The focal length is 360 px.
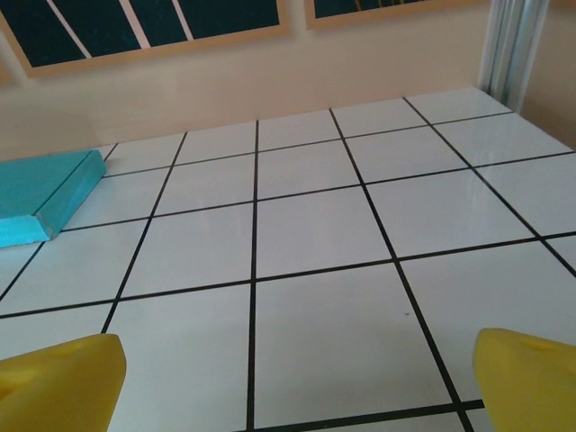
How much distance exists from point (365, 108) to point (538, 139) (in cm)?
20.0

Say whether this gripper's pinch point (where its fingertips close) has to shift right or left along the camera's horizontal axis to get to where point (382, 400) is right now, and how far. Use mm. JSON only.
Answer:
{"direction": "right", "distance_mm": 45}

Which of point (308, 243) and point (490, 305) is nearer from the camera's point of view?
point (490, 305)

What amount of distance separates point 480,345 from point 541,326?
5.40 inches

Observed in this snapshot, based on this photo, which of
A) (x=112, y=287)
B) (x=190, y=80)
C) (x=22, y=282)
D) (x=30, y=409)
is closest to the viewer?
(x=30, y=409)

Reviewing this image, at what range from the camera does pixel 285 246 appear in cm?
27.4

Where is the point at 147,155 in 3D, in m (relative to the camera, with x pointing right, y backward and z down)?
(-0.178, -0.449, -0.082)

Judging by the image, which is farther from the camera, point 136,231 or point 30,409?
point 136,231

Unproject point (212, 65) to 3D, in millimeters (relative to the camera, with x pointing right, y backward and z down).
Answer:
(-93, -442, -193)

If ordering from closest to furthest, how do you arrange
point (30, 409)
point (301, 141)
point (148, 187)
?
point (30, 409) → point (148, 187) → point (301, 141)

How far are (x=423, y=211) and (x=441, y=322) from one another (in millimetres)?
105

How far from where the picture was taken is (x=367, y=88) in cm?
46.9

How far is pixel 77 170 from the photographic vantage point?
375 mm

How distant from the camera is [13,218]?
0.311 metres

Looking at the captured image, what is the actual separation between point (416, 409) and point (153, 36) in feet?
1.494

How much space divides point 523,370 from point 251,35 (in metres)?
0.442

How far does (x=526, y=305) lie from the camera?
20.2cm

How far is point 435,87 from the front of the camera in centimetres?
47.3

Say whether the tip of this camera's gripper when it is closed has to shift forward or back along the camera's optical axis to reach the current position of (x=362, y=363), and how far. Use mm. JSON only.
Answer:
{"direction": "forward", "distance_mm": 97}

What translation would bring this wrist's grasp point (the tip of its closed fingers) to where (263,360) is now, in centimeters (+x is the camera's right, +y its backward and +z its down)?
(-1.6, -10.6, 4.5)

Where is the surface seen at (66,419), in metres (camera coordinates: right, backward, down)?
(-0.045, -0.072, 0.041)

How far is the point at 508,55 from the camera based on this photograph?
42.9cm

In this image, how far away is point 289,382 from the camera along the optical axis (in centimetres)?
18.7

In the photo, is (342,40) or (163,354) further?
(342,40)

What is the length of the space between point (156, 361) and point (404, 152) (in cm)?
29.1

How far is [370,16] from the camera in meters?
0.419

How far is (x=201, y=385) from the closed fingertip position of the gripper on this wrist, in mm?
124
